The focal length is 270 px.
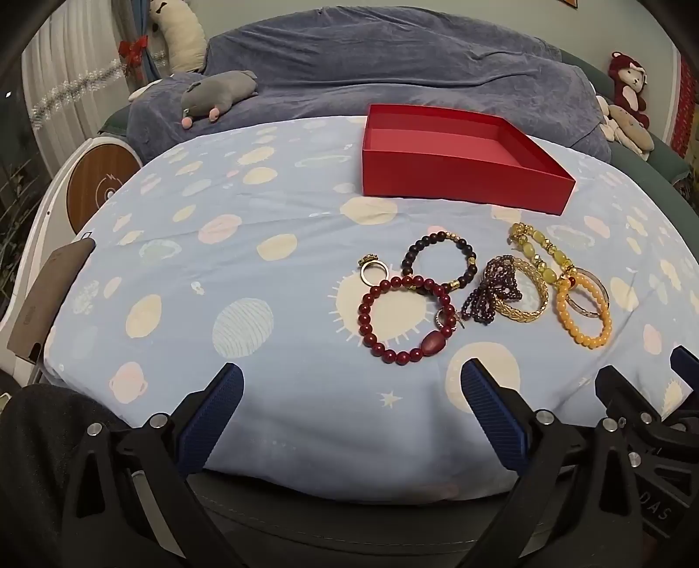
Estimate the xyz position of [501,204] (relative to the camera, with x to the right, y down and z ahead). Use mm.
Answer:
(161, -84, 244)

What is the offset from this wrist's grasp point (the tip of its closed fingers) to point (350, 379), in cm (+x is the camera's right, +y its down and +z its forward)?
(0.1, 1.9, 1.3)

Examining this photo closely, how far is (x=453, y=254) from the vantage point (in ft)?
0.67

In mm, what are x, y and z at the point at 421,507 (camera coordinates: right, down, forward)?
(38, 117, 102)

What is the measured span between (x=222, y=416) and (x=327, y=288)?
0.384 ft

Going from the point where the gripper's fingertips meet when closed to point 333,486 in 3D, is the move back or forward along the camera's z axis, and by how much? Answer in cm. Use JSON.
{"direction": "back", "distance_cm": 2.4}

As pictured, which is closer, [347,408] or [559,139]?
[347,408]

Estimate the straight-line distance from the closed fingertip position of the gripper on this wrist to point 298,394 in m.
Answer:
0.04

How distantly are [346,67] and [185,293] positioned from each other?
51.31 inches

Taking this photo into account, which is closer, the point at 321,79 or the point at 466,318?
the point at 466,318

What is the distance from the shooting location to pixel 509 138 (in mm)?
337

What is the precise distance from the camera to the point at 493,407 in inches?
3.08

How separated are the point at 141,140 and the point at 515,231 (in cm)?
136.7

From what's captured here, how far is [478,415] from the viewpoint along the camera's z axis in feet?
0.30

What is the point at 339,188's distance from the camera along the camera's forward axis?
0.907 ft

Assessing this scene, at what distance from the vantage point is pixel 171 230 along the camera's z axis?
0.25 meters

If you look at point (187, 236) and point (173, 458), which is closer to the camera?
point (173, 458)

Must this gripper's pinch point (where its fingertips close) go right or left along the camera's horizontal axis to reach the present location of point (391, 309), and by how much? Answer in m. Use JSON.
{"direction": "right", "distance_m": 0.027}

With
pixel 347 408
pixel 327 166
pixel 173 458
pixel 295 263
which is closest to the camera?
pixel 173 458

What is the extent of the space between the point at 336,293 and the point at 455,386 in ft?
0.32

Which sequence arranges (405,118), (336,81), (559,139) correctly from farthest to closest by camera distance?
(336,81) > (559,139) > (405,118)

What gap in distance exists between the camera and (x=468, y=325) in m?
0.16

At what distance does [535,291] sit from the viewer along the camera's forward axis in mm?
175

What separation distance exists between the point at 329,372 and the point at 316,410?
0.076ft

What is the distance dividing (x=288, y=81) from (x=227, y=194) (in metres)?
1.21

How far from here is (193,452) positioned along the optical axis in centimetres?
6.0

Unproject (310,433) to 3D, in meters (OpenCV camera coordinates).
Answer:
(-0.020, 0.078, 0.124)
